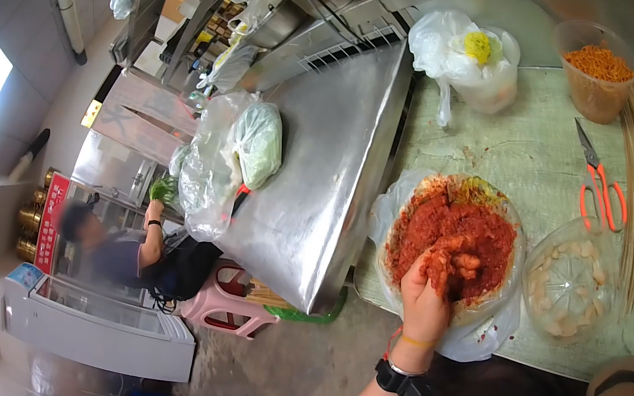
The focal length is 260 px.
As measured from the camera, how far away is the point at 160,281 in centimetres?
103.3

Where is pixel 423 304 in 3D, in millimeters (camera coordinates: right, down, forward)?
(117, 115, 253)

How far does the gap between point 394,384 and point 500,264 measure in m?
0.21

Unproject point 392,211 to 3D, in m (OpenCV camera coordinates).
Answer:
(0.132, 0.022, 0.445)

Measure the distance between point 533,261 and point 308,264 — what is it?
1.170 ft

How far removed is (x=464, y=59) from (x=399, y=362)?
17.80 inches

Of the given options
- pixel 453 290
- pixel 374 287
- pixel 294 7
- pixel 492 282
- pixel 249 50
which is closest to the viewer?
pixel 492 282

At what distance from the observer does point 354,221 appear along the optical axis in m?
0.44

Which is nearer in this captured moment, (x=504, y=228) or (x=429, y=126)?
(x=504, y=228)

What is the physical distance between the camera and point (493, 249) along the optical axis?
289 millimetres

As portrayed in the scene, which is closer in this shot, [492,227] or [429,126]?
[492,227]

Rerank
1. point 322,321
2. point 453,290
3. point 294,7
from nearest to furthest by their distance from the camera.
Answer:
point 453,290 < point 294,7 < point 322,321

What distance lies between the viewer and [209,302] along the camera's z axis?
1.15 m

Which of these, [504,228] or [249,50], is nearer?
[504,228]

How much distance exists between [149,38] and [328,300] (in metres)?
1.78

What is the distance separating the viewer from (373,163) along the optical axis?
454 millimetres

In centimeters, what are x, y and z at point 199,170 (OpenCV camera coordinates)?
(-31.1, -7.6, 64.3)

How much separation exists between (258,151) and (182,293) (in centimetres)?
86.8

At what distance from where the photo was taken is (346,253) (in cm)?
43.1

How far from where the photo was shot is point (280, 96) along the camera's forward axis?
81.0cm

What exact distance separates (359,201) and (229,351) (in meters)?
1.74

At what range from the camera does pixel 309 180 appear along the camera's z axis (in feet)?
1.70

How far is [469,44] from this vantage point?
316 millimetres
